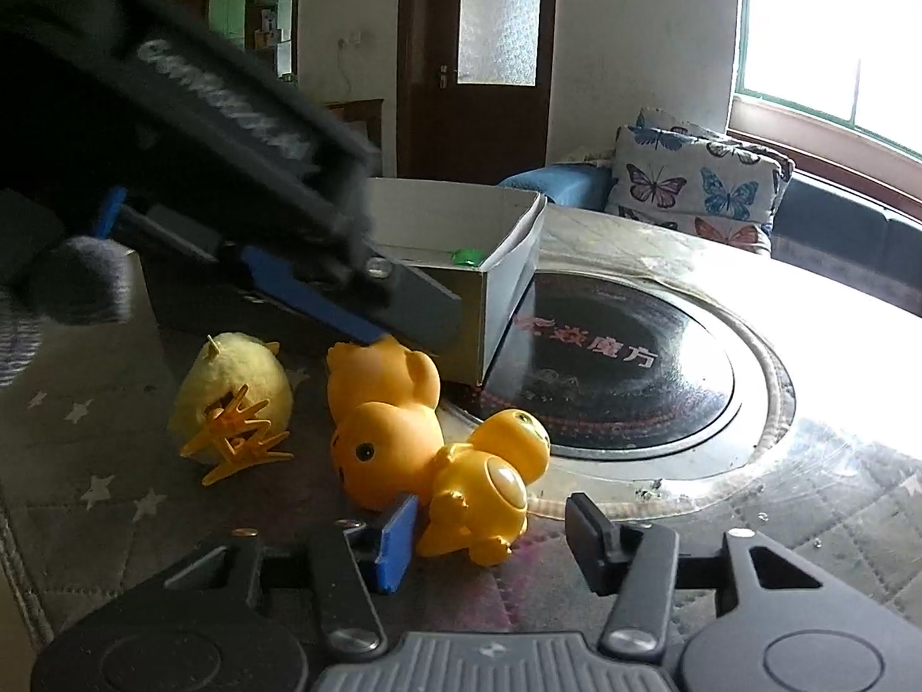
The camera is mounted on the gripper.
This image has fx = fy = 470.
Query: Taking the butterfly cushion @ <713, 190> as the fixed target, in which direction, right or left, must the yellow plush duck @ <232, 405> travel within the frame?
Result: right
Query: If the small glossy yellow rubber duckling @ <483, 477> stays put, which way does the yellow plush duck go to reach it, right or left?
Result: right
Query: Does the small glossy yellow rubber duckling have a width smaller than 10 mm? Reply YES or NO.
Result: NO
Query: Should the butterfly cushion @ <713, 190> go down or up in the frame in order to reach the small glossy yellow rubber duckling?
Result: down
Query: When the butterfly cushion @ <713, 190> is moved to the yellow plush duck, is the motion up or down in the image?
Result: down
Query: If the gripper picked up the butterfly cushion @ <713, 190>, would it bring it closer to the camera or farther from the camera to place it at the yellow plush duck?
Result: closer
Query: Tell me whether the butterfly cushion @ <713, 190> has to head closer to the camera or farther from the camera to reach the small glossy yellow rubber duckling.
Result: closer
